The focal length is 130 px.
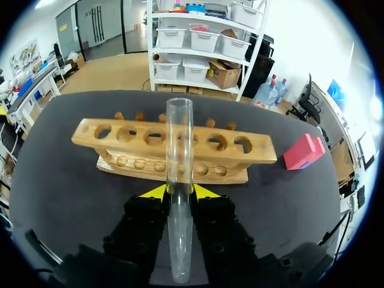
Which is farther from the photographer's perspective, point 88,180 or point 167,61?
point 167,61

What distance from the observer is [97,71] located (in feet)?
6.404

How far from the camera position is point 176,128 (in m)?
0.099

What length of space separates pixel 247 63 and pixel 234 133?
4.686ft

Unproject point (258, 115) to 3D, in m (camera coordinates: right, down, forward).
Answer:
(0.194, -0.060, 0.285)

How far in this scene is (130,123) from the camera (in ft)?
0.413

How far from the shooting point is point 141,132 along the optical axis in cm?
12.1

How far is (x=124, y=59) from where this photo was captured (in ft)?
7.517

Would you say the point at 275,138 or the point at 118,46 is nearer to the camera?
the point at 275,138

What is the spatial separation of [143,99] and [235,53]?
126.1 centimetres

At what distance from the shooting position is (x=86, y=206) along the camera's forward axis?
0.134 meters

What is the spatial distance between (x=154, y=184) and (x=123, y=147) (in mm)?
88

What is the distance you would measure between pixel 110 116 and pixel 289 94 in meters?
2.756

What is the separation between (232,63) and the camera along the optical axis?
4.320 ft

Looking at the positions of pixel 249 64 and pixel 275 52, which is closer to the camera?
pixel 249 64

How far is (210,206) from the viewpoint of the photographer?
0.067 metres

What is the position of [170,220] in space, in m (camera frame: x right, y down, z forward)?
(-0.011, 0.062, 0.083)
